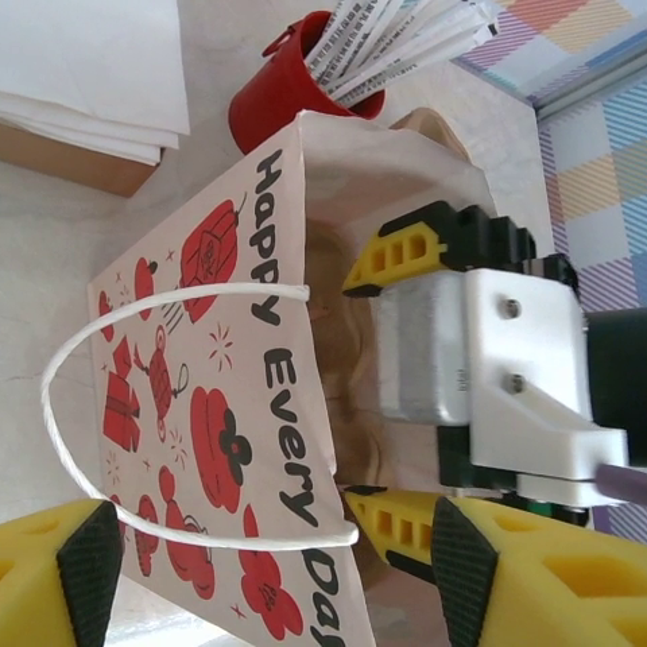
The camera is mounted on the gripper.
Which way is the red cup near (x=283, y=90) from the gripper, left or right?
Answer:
right
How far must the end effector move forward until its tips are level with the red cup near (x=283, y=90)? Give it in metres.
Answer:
approx. 0.414 metres
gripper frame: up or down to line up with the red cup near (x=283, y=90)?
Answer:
up
